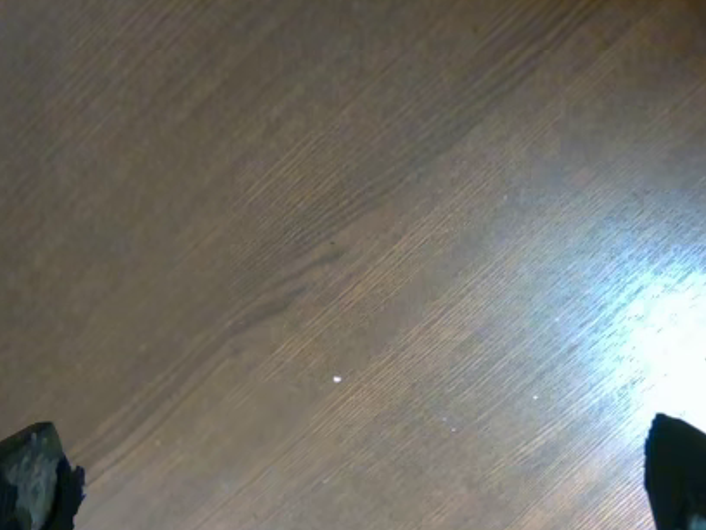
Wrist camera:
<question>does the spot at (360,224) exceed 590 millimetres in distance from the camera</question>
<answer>No.</answer>
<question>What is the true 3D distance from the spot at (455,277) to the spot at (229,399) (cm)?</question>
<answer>~17.2 centimetres.</answer>
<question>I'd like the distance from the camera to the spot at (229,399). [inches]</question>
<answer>~14.9 inches.</answer>
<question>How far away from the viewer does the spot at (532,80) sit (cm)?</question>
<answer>~35.0 centimetres.</answer>
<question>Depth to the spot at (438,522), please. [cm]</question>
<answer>~39.2 centimetres.</answer>
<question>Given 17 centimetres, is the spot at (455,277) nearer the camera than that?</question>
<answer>No.</answer>
